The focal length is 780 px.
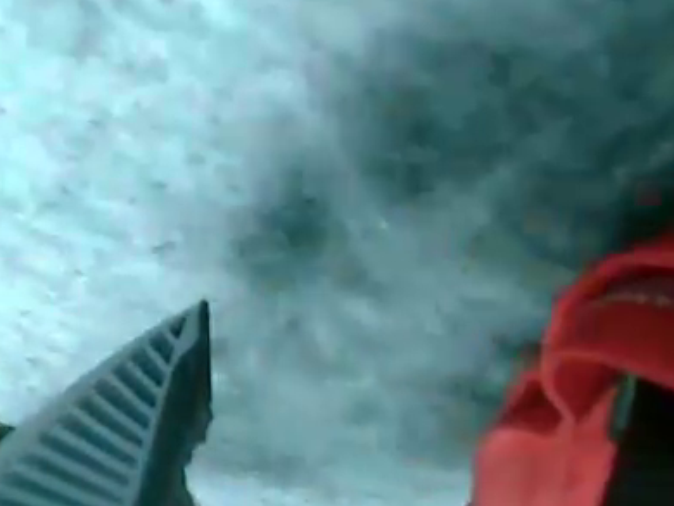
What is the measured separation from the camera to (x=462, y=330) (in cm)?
11.4

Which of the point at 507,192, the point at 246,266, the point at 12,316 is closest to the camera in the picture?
the point at 507,192

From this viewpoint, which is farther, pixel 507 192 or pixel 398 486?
pixel 398 486

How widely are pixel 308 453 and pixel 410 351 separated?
0.173 feet

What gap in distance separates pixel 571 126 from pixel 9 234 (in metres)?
0.085

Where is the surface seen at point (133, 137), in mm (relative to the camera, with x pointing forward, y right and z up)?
(96, -25, 14)

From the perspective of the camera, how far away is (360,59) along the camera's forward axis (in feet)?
0.260

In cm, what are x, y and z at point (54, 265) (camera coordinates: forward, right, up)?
(12.5, -4.6, -0.2)

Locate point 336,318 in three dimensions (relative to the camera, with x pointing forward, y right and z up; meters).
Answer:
(0.119, 0.000, -0.010)

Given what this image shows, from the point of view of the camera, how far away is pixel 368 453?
157 millimetres

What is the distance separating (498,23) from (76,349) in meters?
0.108

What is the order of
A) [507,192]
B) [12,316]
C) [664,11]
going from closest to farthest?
[664,11], [507,192], [12,316]

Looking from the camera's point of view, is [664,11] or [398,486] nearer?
[664,11]

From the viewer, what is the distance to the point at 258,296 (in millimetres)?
119

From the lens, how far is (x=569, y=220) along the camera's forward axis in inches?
3.63

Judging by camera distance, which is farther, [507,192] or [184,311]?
[184,311]

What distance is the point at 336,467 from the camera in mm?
167

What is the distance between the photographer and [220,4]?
0.077 m

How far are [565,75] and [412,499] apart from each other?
11.7 centimetres

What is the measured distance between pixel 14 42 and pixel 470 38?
52 millimetres

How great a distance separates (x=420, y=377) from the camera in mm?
128

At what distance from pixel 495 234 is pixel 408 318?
0.024 meters

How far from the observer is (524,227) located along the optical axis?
0.310 ft
